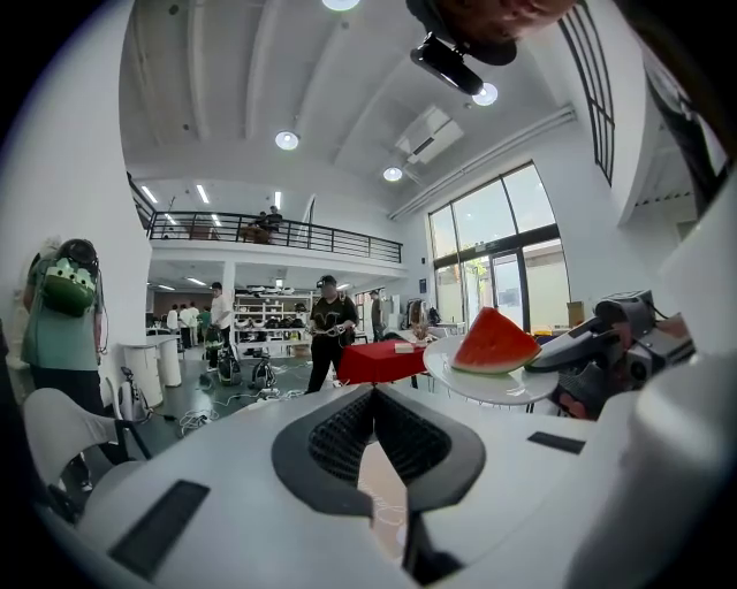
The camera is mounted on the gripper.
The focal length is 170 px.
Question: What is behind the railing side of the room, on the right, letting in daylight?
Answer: It is a tall window with dark frames.

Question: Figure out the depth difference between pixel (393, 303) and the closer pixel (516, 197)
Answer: Approximately 2.76 m

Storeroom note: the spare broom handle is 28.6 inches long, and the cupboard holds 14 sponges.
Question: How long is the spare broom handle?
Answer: The spare broom handle is 28.6 inches long.

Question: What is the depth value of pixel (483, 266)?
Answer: Approximately 4.19 m

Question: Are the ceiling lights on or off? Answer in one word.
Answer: On

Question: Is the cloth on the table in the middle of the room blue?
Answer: No, it's red.

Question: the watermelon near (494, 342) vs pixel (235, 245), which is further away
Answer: Pixel (235, 245)

